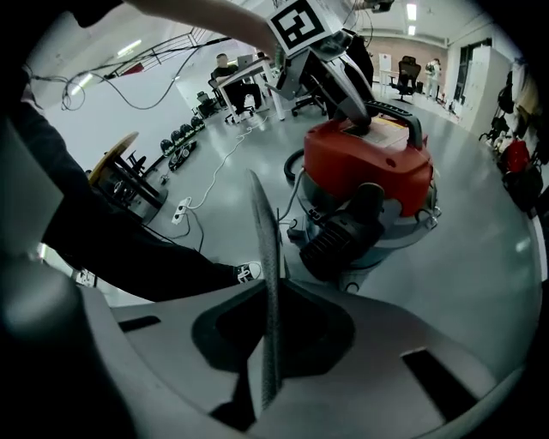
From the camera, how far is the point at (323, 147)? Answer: About 152 millimetres.
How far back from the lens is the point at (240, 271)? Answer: About 499 millimetres.
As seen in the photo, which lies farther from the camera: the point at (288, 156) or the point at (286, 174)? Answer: The point at (288, 156).
